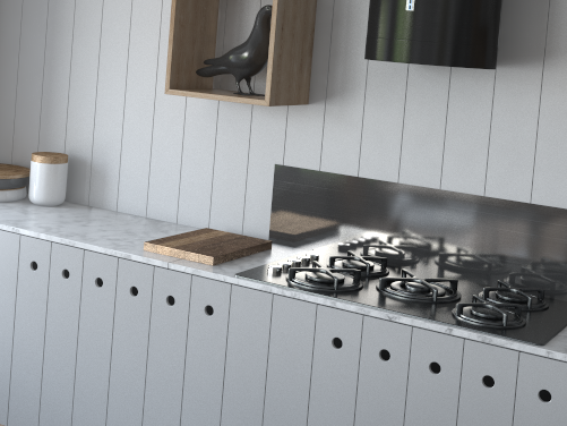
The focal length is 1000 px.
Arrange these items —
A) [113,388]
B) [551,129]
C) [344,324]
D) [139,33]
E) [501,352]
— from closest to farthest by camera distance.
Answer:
[501,352], [344,324], [551,129], [113,388], [139,33]

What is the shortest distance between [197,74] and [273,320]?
1037 millimetres

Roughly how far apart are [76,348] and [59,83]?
1242mm

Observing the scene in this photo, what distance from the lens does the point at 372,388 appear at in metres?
3.05

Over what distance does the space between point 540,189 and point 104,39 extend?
1.87 metres

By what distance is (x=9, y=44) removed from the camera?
14.3ft

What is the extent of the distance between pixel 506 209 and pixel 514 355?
677mm

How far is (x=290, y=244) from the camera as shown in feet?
12.4

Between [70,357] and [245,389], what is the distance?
0.72 m

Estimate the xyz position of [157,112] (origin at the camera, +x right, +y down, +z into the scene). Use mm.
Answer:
(-507, -402, 4010)

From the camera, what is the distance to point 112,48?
409 cm

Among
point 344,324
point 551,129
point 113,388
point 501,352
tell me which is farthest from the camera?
point 113,388

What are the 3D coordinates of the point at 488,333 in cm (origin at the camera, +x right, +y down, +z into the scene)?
(56, 33, 288)

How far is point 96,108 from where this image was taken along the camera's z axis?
416 centimetres

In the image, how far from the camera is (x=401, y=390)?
118 inches

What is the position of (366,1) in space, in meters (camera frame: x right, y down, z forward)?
(0.29, -0.75, 3.52)

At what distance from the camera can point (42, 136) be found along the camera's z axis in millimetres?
4322

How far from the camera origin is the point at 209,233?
374 cm

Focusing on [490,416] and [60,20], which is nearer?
[490,416]

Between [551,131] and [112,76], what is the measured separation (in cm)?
180

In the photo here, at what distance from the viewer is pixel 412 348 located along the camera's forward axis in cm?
298

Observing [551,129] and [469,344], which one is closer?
[469,344]

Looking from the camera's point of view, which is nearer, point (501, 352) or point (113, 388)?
point (501, 352)
